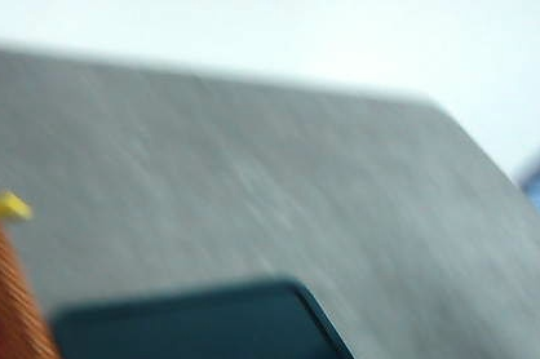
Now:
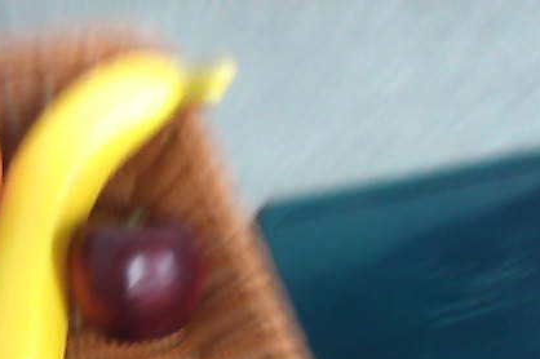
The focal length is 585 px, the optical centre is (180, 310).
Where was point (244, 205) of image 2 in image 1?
[40, 310]
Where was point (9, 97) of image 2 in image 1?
out of view
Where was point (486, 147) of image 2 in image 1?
[226, 279]
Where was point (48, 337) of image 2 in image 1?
out of view
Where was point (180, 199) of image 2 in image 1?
out of view
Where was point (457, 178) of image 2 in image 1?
[206, 298]
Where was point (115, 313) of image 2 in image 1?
out of view
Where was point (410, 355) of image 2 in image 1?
out of view
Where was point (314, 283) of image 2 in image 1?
out of view
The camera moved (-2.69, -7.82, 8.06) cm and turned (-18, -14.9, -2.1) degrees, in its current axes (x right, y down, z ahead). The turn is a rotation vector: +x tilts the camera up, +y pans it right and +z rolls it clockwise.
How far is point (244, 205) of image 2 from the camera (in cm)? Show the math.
Same point in image 1: (40, 310)
Lens distortion: small
Corrected for the turn = (40, 310) rotated by (18, 14.9, 2.1) degrees = (196, 119)
Parallax in y = 119 - 205 = -86 px
Pixels from centre = 119 - 310 = -191 px
Depth = (focal length · move down - pixels from centre · move ahead) / parallax = (585 · (-7.82) - (-191) · 8.06) / (-86) = (-4574.7 - (-1539.46)) / (-86) = -3035.24 / (-86) = 35.3 cm
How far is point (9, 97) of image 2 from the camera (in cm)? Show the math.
Same point in image 1: out of view, so can't triangulate
Depth by eye ≈ 29.7 cm
